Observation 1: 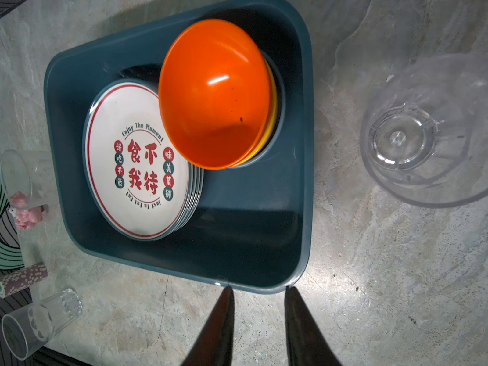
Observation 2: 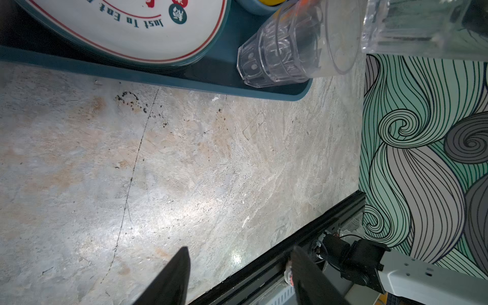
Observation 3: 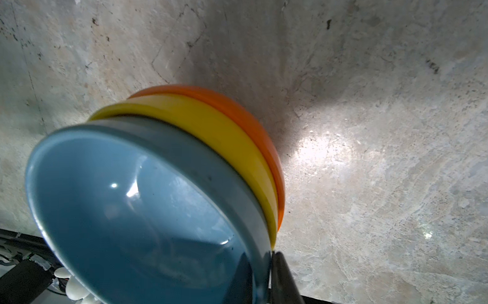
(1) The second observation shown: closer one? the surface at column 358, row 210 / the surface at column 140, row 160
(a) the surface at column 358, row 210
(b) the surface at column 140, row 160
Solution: b
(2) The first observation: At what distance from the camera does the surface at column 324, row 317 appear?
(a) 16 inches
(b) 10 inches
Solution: b
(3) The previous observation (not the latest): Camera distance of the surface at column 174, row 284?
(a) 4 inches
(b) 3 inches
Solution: b
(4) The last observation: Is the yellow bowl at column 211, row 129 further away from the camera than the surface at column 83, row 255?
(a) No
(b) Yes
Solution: a
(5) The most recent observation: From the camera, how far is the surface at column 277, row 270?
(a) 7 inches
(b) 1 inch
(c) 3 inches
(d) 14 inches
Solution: c
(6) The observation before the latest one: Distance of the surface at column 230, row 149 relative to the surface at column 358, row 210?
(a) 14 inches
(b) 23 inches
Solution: b
